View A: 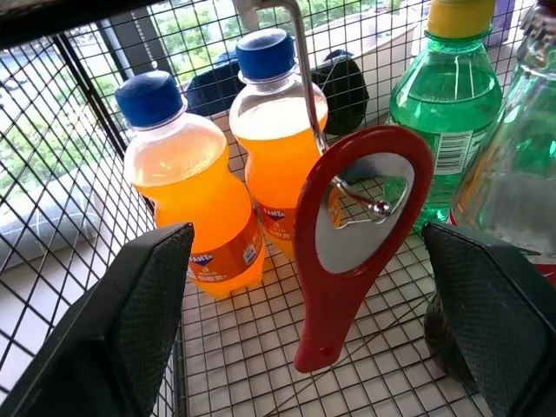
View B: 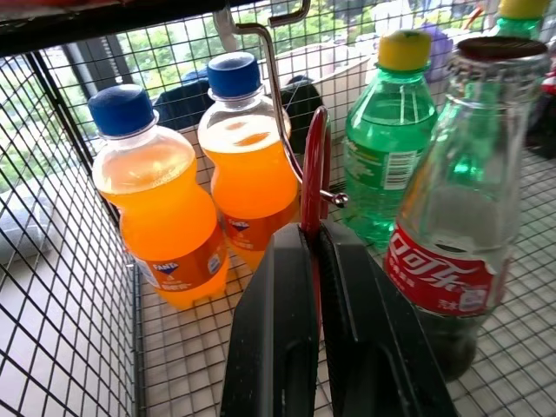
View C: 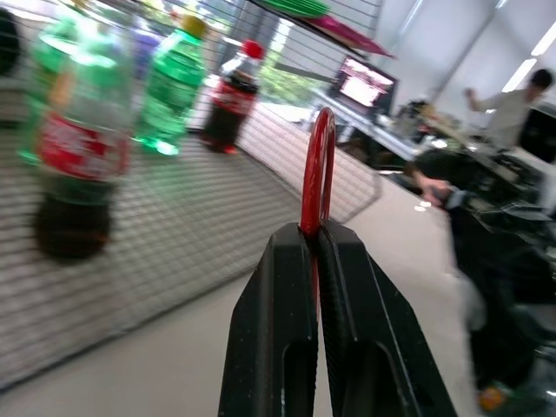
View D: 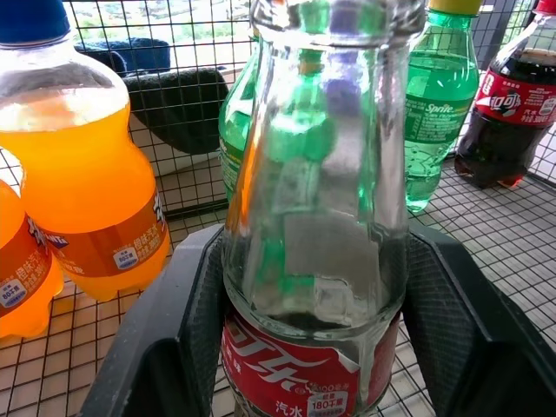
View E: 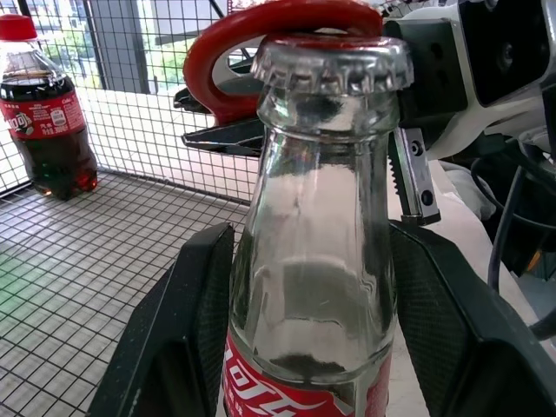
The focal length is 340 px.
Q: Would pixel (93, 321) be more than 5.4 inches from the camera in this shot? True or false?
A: True.
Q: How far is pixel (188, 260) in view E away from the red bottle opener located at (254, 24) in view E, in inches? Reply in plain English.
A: Taking depth into account, pixel (188, 260) in view E and the red bottle opener located at (254, 24) in view E are 2.1 inches apart.
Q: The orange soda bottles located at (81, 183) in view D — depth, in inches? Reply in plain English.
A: From where the picture was taken, the orange soda bottles located at (81, 183) in view D is about 6.2 inches away.
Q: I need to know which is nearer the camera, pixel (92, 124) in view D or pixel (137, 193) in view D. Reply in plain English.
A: In the comparison between pixel (92, 124) in view D and pixel (137, 193) in view D, the closer to the camera is pixel (92, 124) in view D.
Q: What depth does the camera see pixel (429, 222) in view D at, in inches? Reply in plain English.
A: By my estimate, pixel (429, 222) in view D is 11.5 inches from the camera.
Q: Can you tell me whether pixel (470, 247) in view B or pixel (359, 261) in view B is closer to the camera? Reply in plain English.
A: From the camera's viewpoint, the closer of pixel (470, 247) in view B and pixel (359, 261) in view B is pixel (359, 261) in view B.
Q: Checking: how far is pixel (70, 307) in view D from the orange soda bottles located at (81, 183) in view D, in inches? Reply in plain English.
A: The distance from pixel (70, 307) in view D to the orange soda bottles located at (81, 183) in view D is 4.0 inches.
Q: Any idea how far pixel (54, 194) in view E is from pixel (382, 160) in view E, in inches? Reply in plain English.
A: Pixel (54, 194) in view E and pixel (382, 160) in view E sit about 13.6 inches from each other.
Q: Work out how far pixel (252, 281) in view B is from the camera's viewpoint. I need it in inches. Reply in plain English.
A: Relative to the camera, pixel (252, 281) in view B sits at a depth of 2.8 inches.
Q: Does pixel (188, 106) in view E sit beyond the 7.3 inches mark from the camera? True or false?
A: False.
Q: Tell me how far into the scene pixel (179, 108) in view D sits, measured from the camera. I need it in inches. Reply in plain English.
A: The image puts pixel (179, 108) in view D at a depth of 10.3 inches.
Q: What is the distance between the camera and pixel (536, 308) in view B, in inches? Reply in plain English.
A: The distance from the camera to pixel (536, 308) in view B is 9.1 inches.
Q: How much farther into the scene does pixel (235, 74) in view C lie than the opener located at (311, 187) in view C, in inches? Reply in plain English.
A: Seen from the camera, pixel (235, 74) in view C lies further off than the opener located at (311, 187) in view C by about 14.2 inches.
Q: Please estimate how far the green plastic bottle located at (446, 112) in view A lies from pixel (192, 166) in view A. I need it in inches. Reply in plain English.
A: Measured in 3D, the distance from the green plastic bottle located at (446, 112) in view A to pixel (192, 166) in view A is 5.5 inches.
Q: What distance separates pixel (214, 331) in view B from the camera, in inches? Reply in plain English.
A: Seen from the camera, pixel (214, 331) in view B lies at a depth of 9.4 inches.
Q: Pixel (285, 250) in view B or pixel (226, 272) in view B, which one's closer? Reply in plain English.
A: Of pixel (285, 250) in view B and pixel (226, 272) in view B, the one nearer the lens is pixel (285, 250) in view B.
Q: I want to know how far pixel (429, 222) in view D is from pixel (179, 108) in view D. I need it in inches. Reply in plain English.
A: Straight-line distance, pixel (429, 222) in view D to pixel (179, 108) in view D: 8.8 inches.
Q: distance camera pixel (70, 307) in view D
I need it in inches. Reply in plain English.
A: The image puts pixel (70, 307) in view D at a depth of 8.4 inches.
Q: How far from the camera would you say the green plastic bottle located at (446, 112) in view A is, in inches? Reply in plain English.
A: Along the camera's viewing axis, the green plastic bottle located at (446, 112) in view A is 7.4 inches out.
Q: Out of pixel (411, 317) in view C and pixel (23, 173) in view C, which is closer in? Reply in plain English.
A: Between pixel (23, 173) in view C and pixel (411, 317) in view C, the nearer to the camera turns out to be pixel (411, 317) in view C.
